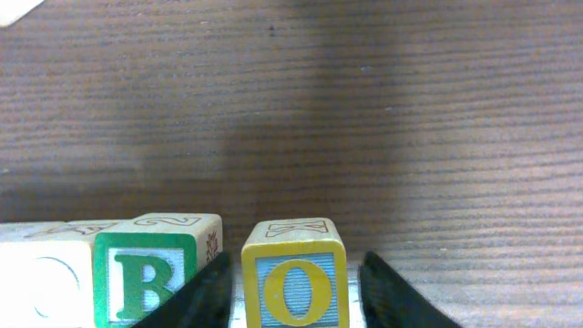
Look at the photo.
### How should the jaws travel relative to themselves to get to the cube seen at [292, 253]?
right 1 mm; up 14 mm; back 8 mm

